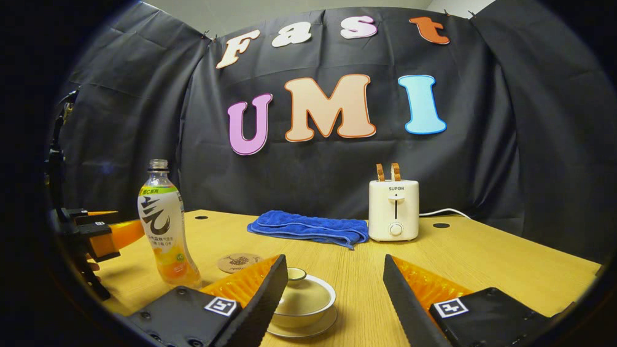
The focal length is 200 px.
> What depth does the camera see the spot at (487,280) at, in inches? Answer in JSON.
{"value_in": 6.2}
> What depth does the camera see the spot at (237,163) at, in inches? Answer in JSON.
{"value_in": 36.3}
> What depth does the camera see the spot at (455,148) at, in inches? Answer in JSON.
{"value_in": 23.2}
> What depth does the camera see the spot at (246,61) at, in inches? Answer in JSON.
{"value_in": 39.3}
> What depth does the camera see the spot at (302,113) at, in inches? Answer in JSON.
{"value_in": 33.2}
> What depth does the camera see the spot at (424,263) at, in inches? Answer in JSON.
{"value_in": 11.3}
